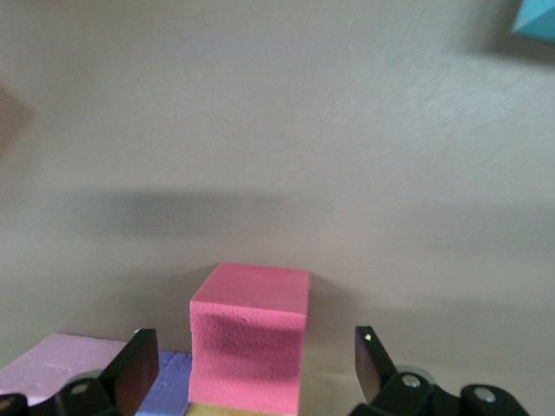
Left/right offset of the blue block seen at (166, 398) with respect to the end effector?
Left: 5.6 centimetres
Say how far the tool tip is from the red block seen at (249, 308).
1.3 centimetres
Quick check: fingertips to the blue block seen at (166, 398), along the approach axis, how far?
2.9 centimetres
